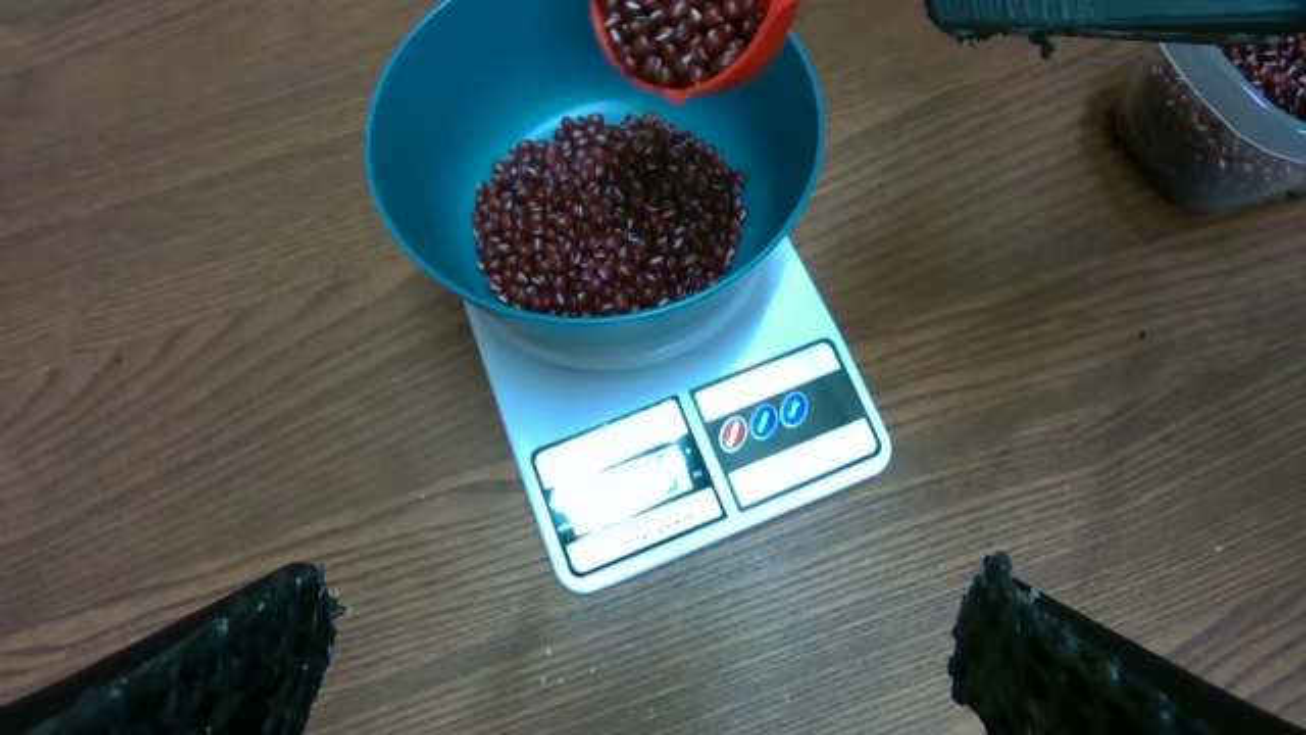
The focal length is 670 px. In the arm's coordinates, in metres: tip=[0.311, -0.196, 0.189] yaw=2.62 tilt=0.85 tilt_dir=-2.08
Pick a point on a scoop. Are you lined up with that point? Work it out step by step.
Scoop: pixel (764, 47)
Where the gripper would land if lowered straight down: (658, 628)
Offset right in the image: about 0.030 m
Offset up in the image: about 0.153 m
Image right, in the arm's axes = (cos(yaw), sin(yaw)) = (cos(2.62), sin(2.62)) = (-0.867, 0.498)
Image up, in the arm's axes = (-sin(yaw), cos(yaw)) = (-0.498, -0.867)
Move = offset right * image right + offset up * image up = 0.030 * (-0.867, 0.498) + 0.153 * (-0.498, -0.867) = (-0.102, -0.118) m
Target = tip + move = (0.311, -0.196) + (-0.102, -0.118) = (0.209, -0.314) m
Distance to move = sqrt((-0.102)^2 + (-0.118)^2) = 0.156 m
Lined up (within 0.02 m)? 0.156 >= 0.02, so no
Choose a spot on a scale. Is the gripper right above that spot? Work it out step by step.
Scale: pixel (674, 450)
Where the gripper would land if lowered straight down: (658, 628)
Offset right in the image: about 0.006 m
Offset up in the image: about 0.069 m
Image right, in the arm's axes = (cos(yaw), sin(yaw)) = (cos(2.62), sin(2.62)) = (-0.867, 0.498)
Image up, in the arm's axes = (-sin(yaw), cos(yaw)) = (-0.498, -0.867)
Move = offset right * image right + offset up * image up = 0.006 * (-0.867, 0.498) + 0.069 * (-0.498, -0.867) = (-0.040, -0.057) m
Target = tip + move = (0.311, -0.196) + (-0.040, -0.057) = (0.271, -0.253) m
Distance to move = sqrt((-0.040)^2 + (-0.057)^2) = 0.070 m
Lined up (within 0.02 m)? 0.070 >= 0.02, so no
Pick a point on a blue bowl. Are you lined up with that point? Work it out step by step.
Blue bowl: pixel (500, 68)
Where the gripper would land if lowered straight down: (658, 628)
Offset right in the image: about -0.071 m
Offset up in the image: about 0.227 m
Image right, in the arm's axes = (cos(yaw), sin(yaw)) = (cos(2.62), sin(2.62)) = (-0.867, 0.498)
Image up, in the arm's axes = (-sin(yaw), cos(yaw)) = (-0.498, -0.867)
Move = offset right * image right + offset up * image up = -0.071 * (-0.867, 0.498) + 0.227 * (-0.498, -0.867) = (-0.051, -0.232) m
Target = tip + move = (0.311, -0.196) + (-0.051, -0.232) = (0.260, -0.428) m
Distance to move = sqrt((-0.051)^2 + (-0.232)^2) = 0.238 m
Lined up (within 0.02 m)? 0.238 >= 0.02, so no
